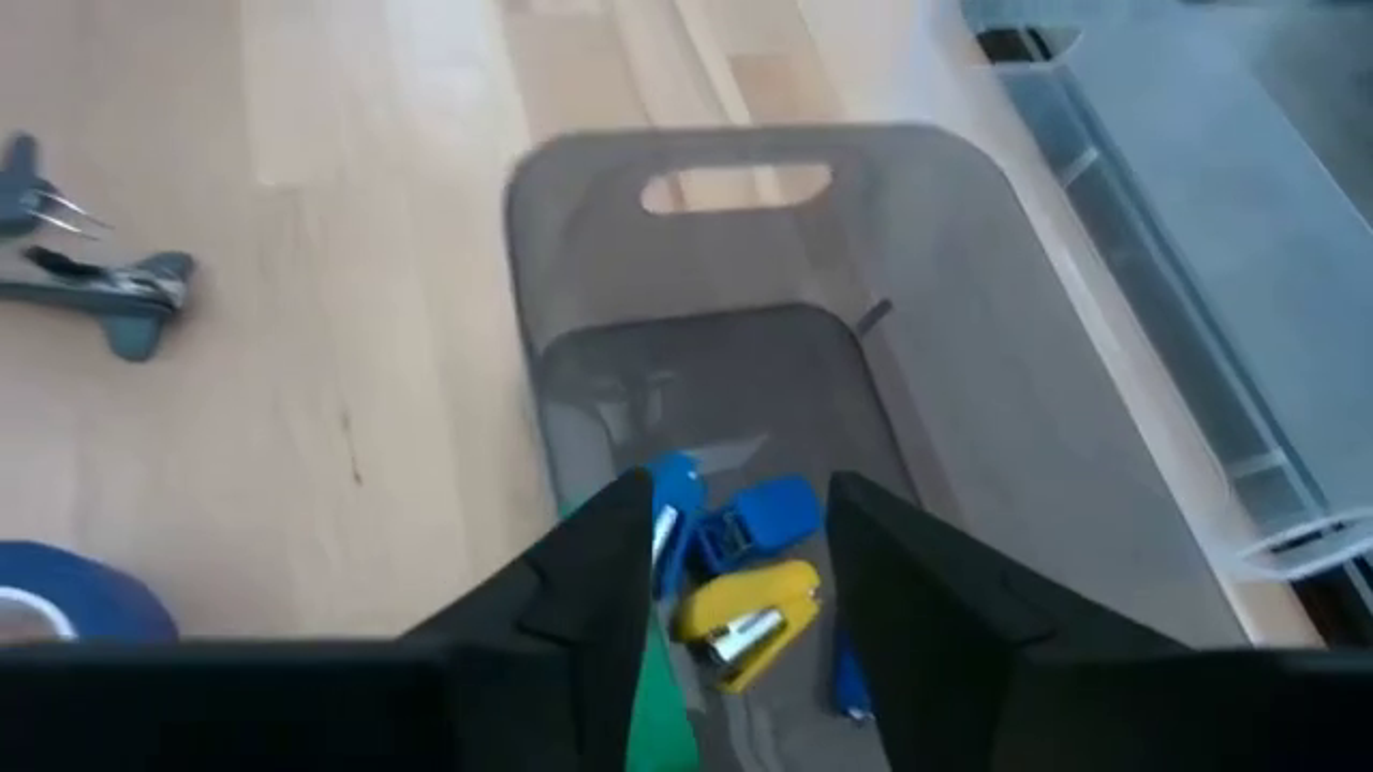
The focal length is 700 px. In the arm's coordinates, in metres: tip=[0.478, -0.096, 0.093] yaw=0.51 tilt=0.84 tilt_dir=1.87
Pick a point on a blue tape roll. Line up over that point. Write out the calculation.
Blue tape roll: pixel (101, 599)
Where the gripper would land: (641, 608)
Offset right in the picture ≈ -0.125 m
Offset up in the picture ≈ -0.007 m
Picture right, in the arm's axes = (cos(yaw), sin(yaw)) = (cos(0.51), sin(0.51)) = (0.873, 0.488)
Picture up, in the arm's axes = (-sin(yaw), cos(yaw)) = (-0.488, 0.873)
Move = offset right · picture right + offset up · picture up = -0.125 · (0.873, 0.488) + (-0.007) · (-0.488, 0.873) = (-0.106, -0.067) m
New position = tip + move = (0.478, -0.096) + (-0.106, -0.067) = (0.372, -0.163) m
Length of the move = √((-0.106)² + (-0.067)²) = 0.125 m
Lined up before moving (within 0.02 m)? 0.125 ≥ 0.02, so no
